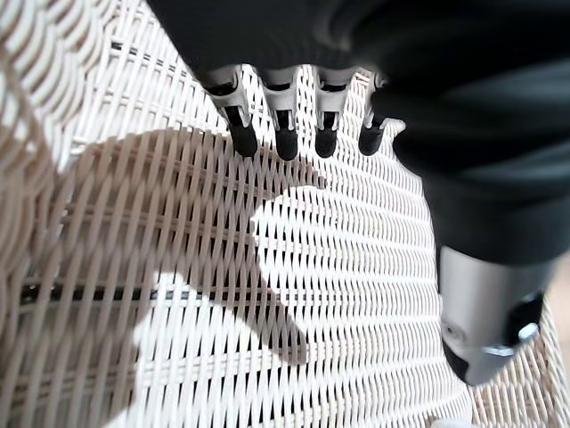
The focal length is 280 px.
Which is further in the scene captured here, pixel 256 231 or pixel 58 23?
pixel 256 231

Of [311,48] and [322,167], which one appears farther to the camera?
[322,167]

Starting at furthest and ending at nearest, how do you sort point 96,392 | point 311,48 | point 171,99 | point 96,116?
point 171,99 → point 96,116 → point 96,392 → point 311,48

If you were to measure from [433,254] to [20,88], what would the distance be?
0.818 ft

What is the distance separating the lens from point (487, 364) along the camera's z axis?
7.6 cm

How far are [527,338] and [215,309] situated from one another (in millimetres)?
101

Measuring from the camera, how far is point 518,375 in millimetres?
194

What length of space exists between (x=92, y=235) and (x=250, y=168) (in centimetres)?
7.7

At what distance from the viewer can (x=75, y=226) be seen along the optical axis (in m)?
0.093

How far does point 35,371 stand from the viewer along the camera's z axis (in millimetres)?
79

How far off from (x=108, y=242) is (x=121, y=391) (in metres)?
0.049

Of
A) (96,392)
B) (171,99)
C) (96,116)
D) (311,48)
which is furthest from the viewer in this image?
(171,99)

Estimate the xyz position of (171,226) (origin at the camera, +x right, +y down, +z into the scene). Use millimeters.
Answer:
(-48, -2, 112)

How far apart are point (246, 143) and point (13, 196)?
0.280 feet

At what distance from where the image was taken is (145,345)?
9.7cm

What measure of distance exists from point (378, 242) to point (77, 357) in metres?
0.168

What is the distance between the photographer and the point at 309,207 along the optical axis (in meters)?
0.164

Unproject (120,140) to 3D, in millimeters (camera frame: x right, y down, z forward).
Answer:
(-67, -35, 109)

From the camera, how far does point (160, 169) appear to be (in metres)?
0.116

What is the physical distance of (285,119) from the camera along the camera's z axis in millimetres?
127

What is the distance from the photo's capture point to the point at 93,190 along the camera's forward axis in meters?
0.099

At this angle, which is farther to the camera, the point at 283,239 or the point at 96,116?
the point at 283,239

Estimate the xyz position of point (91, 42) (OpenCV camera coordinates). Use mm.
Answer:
(-75, -71, 105)
